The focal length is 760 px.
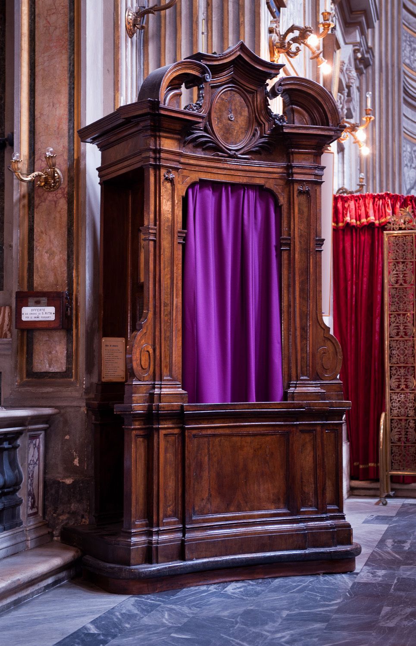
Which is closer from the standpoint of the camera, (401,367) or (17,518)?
(17,518)

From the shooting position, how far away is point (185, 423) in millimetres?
4445

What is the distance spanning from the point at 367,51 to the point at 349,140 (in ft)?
5.08

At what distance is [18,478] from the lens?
459cm

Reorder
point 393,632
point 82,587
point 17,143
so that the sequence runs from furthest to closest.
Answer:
point 17,143 > point 82,587 > point 393,632

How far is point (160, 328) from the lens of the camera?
448 cm

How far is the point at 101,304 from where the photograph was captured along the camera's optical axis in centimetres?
501

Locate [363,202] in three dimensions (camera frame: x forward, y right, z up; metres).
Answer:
(7.68, 1.57, 1.21)

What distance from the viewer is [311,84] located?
190 inches

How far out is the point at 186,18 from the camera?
6.14 m

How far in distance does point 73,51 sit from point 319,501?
132 inches

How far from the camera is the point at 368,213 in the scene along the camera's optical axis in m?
7.64

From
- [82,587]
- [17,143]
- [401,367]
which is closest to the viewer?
[82,587]

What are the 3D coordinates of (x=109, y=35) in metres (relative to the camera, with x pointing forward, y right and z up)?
(5.39, -0.70, 2.03)

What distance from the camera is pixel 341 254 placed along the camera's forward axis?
306 inches

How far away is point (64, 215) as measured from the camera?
16.6 feet

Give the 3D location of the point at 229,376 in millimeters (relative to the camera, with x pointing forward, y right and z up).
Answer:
(4730, 131, -330)

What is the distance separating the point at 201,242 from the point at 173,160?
0.52 metres

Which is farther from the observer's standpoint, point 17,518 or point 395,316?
point 395,316

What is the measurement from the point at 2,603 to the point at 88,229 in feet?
7.77

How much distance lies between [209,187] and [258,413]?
1423mm

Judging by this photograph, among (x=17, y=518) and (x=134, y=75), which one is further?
(x=134, y=75)

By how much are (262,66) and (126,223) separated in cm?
136
